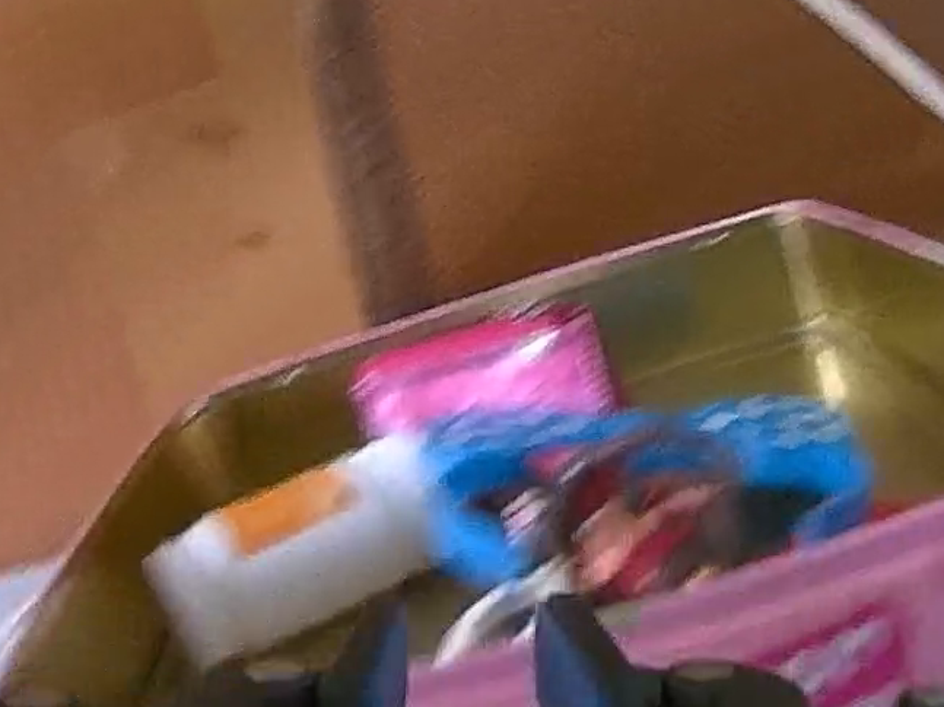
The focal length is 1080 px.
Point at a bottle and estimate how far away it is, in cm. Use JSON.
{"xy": [295, 548], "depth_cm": 36.2}
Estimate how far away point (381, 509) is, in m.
0.377
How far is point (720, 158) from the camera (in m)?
0.509
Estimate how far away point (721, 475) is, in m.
0.325
